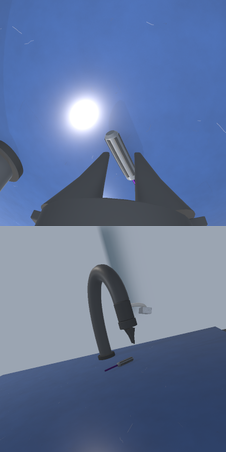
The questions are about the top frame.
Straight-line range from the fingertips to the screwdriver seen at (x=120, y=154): 2.6 in.
